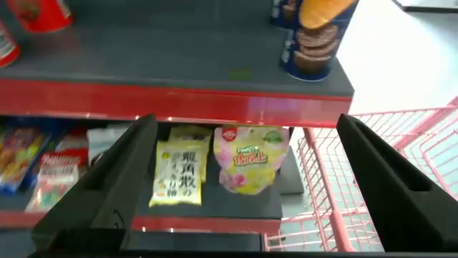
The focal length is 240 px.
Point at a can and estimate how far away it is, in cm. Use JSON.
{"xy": [323, 16], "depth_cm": 22.3}
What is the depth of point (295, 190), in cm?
120.9
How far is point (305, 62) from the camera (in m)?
0.262
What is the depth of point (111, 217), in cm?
7.3
